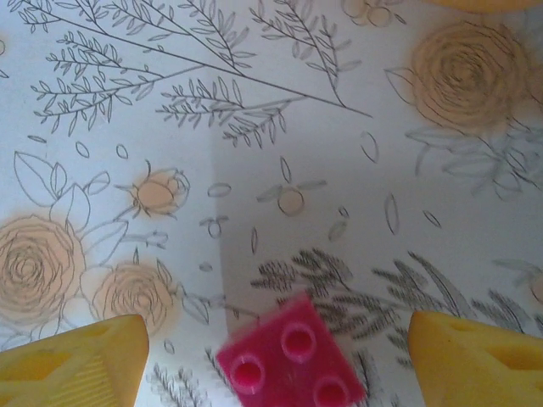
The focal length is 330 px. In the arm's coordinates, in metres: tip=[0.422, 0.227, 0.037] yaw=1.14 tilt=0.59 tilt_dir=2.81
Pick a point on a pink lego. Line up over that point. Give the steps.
Pink lego: at (285, 362)
Where the gripper would land: (278, 329)
Error right in the image ≈ 0.002 m
Error up in the image ≈ -0.009 m
Image right, in the arm's axes = (cos(yaw), sin(yaw)) = (cos(1.14), sin(1.14)) = (0.418, 0.909)
Image up, in the arm's axes = (-sin(yaw), cos(yaw)) = (-0.909, 0.418)
Move = error right * image right + error up * image up = 0.002 * (0.418, 0.909) + (-0.009) * (-0.909, 0.418) = (0.009, -0.002) m
New position = tip + move = (0.422, 0.227) + (0.009, -0.002) = (0.431, 0.225) m
Distance to move = sqrt(0.009^2 + (-0.002)^2) = 0.009 m
Lined up before moving (within 0.02 m)? 0.009 < 0.02, so yes
